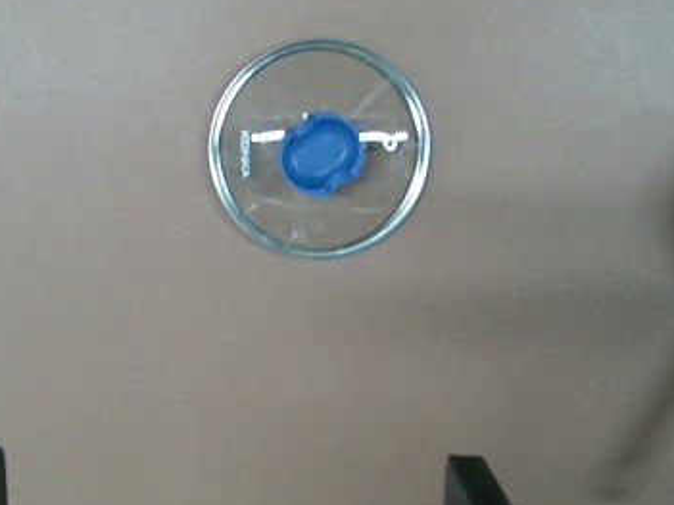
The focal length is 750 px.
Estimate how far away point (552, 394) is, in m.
0.62
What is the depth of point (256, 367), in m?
0.62
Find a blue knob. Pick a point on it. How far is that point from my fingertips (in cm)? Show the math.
Where the fingertips would meet: pixel (226, 497), depth ≈ 16.4 cm
Blue knob: pixel (319, 148), depth ≈ 54.0 cm
Ahead = object depth − fingertip depth = 54.0 − 16.4 = 37.6 cm
Right of the fingertips ≈ 4.4 cm
Down from the fingertips ≈ -11.1 cm
Straight-line distance = √(ahead² + right² + down²) = √(37.6² + 4.4² + (-11.1)²) = 39.5 cm
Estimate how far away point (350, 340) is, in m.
0.61
